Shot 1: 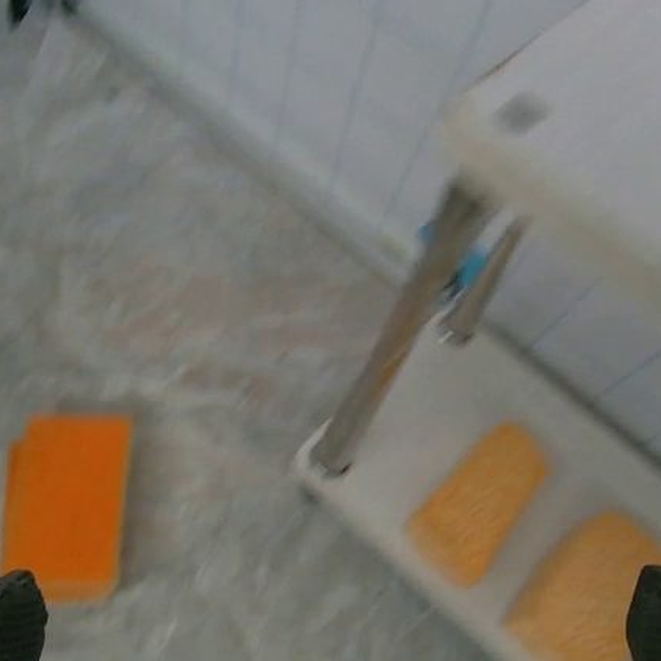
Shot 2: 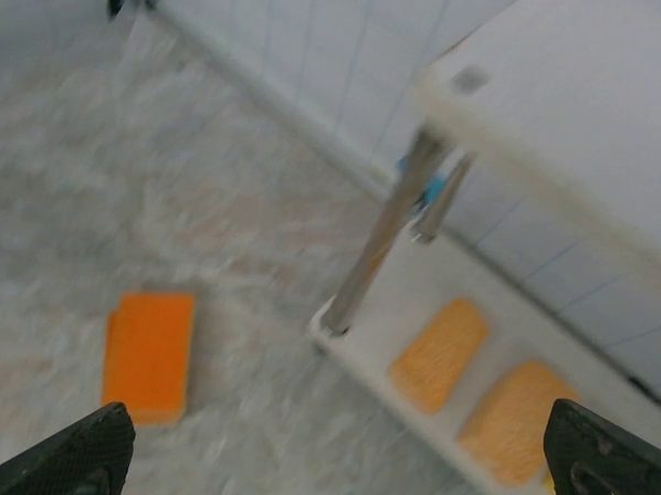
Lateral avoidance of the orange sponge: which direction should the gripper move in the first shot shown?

Right

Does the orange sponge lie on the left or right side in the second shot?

Left

